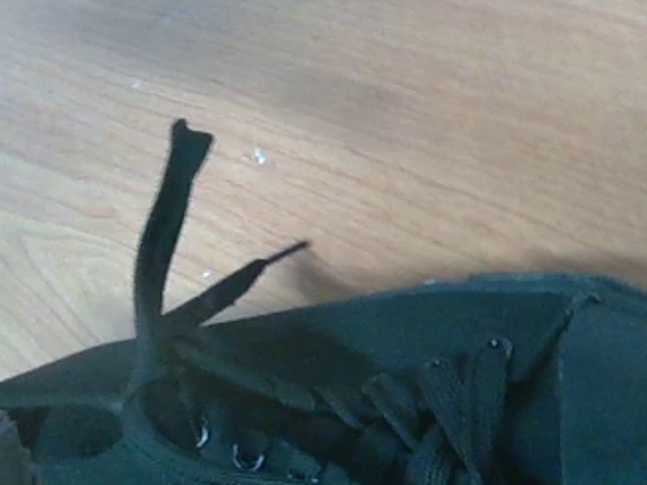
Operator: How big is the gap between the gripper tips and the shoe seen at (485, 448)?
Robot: Looks like 9.0 centimetres.
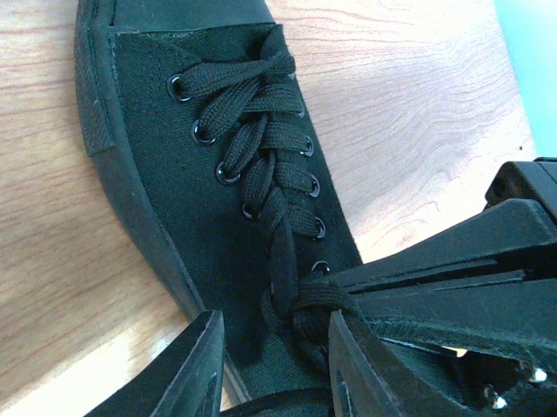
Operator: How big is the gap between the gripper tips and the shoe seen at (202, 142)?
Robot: Looks like 6.8 centimetres.
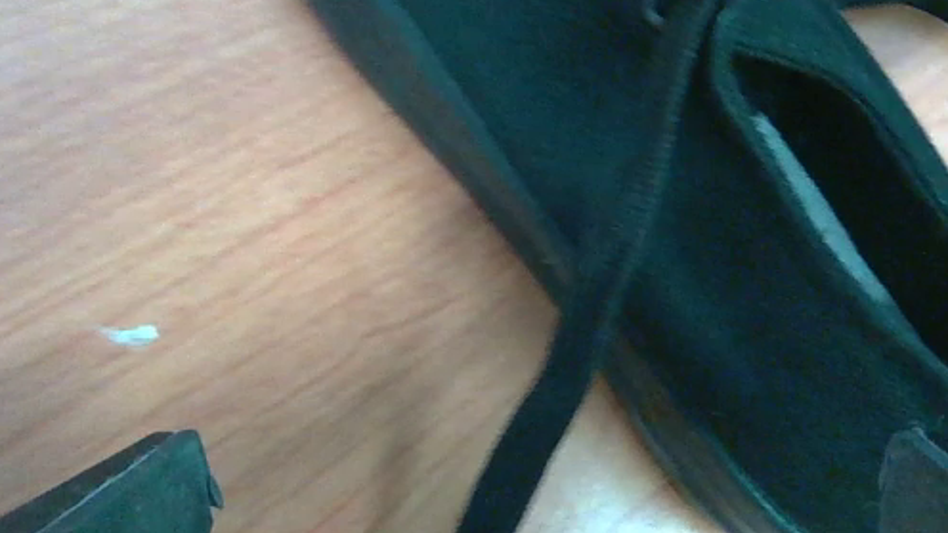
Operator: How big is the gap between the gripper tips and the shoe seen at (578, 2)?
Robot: Looks like 8.2 centimetres.
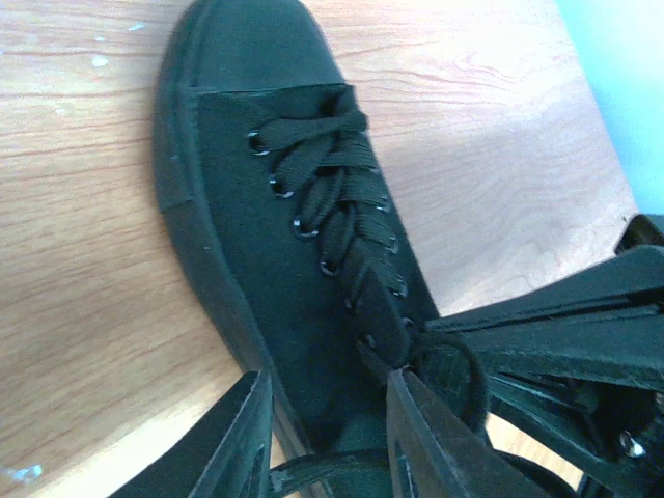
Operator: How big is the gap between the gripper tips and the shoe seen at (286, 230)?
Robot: Looks like 6.4 centimetres.
